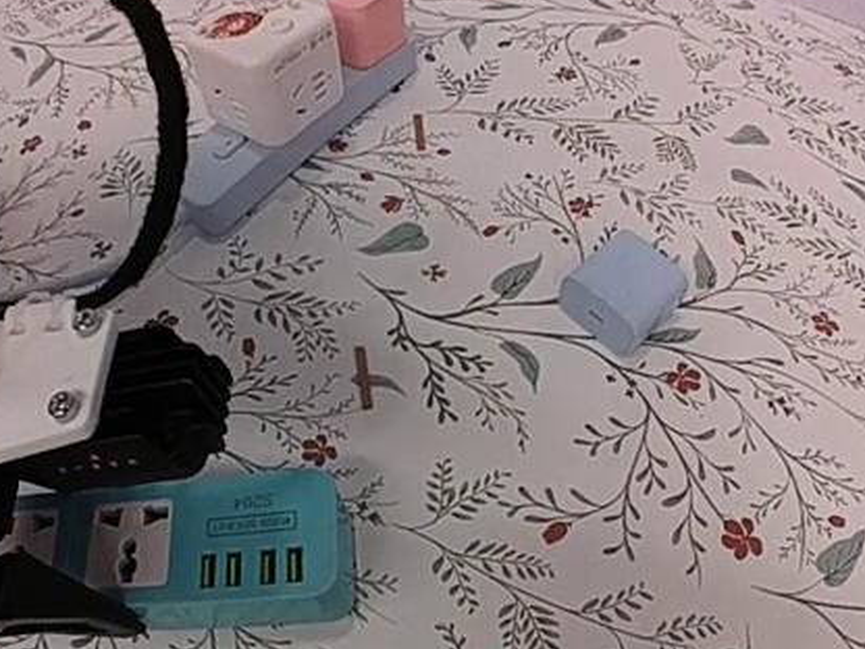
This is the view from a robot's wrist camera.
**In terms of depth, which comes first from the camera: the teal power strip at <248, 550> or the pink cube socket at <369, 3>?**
The teal power strip.

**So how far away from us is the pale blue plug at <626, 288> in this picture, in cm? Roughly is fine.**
About 29 cm.

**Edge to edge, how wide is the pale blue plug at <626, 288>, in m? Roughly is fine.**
About 0.04 m.

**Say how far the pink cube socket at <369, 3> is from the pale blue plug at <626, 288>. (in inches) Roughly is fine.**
About 8 in.

